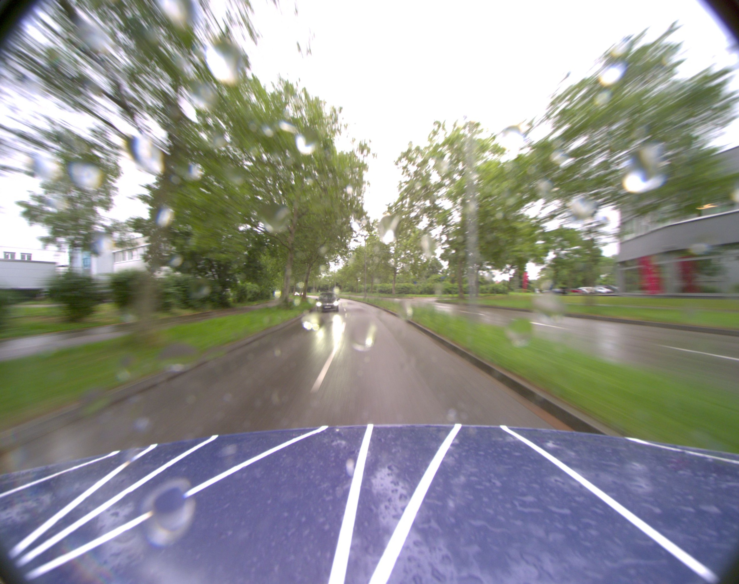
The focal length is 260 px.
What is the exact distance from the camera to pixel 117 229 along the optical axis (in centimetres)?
2348

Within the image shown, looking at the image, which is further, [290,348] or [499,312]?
[499,312]

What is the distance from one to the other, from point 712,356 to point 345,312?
1812 cm

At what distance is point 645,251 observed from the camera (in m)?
19.8

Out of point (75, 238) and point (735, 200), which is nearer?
point (735, 200)

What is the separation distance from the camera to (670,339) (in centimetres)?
808

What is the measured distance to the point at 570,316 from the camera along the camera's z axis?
12941 millimetres

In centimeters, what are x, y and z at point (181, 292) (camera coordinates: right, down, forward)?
(-1391, -15, 1908)

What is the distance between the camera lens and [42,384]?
15.2 feet

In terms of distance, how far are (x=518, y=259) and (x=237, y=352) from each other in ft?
81.6

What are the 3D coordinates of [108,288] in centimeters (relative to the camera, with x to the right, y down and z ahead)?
(-1398, -35, 1380)

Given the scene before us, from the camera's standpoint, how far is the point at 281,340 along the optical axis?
386 inches

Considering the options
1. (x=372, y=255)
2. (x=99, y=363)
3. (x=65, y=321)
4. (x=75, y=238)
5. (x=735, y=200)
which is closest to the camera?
(x=99, y=363)

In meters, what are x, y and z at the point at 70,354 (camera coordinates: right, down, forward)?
(-7.52, 1.50, 6.50)

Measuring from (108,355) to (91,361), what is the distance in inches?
12.4

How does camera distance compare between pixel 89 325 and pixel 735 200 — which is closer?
pixel 735 200

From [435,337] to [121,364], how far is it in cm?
808

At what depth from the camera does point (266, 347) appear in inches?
331

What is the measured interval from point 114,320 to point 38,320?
2.40 metres

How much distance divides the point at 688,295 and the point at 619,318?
13.2m

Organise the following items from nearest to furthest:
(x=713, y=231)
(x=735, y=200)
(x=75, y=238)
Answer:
(x=735, y=200), (x=713, y=231), (x=75, y=238)

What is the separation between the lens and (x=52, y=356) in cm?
639

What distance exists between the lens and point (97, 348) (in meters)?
7.19
